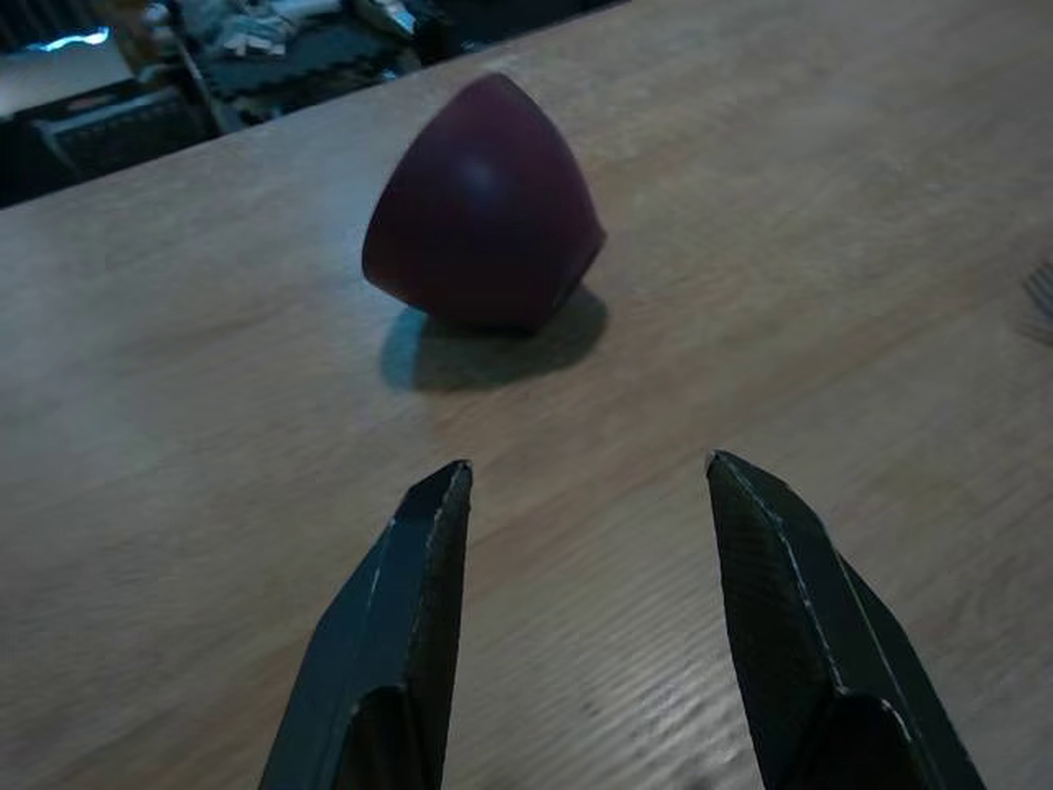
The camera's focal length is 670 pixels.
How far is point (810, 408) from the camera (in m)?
0.217
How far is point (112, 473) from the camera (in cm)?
22.8
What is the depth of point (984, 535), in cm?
18.1
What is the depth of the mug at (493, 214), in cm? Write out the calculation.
Actual span ≈ 7.3 cm
Edges: (402, 156), (584, 273)
Apparent span = √((584 − 402)² + (273 − 156)²) = 216 px
Depth = focal length × actual span / apparent span = 670 × 7.3 / 216 = 22.6 cm
